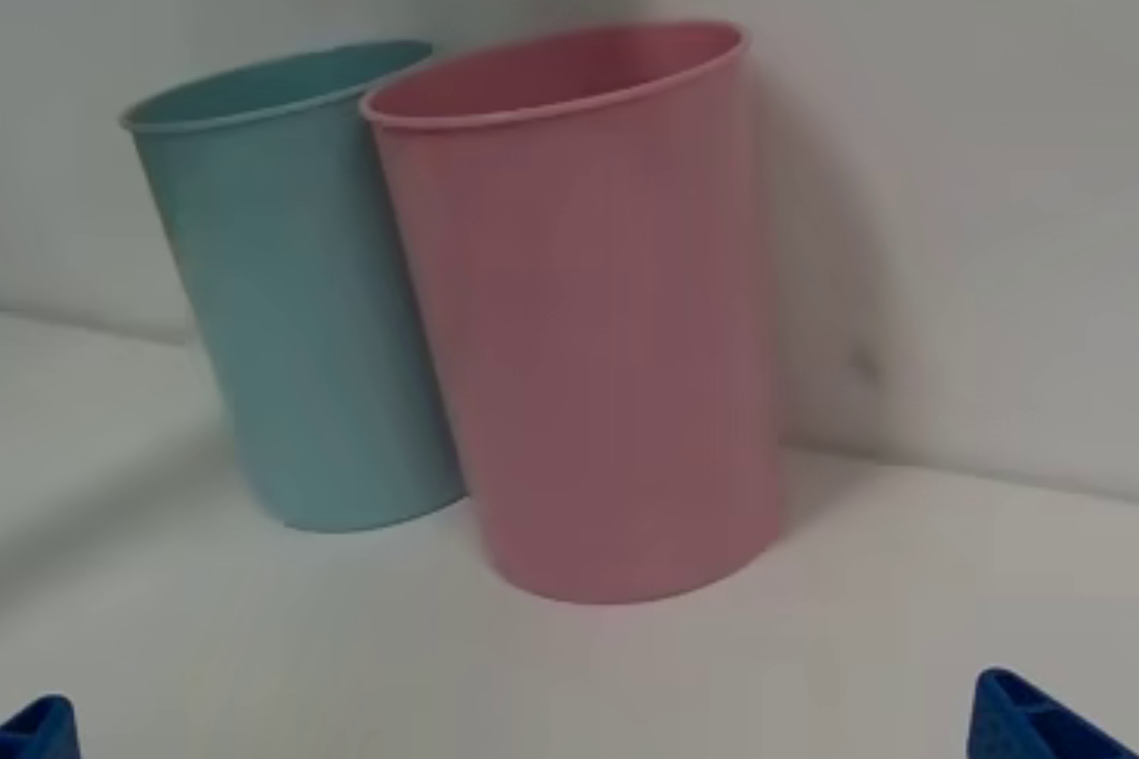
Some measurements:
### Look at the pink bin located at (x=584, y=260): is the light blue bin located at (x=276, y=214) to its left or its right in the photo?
Left

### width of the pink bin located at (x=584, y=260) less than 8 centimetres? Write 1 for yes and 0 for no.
0

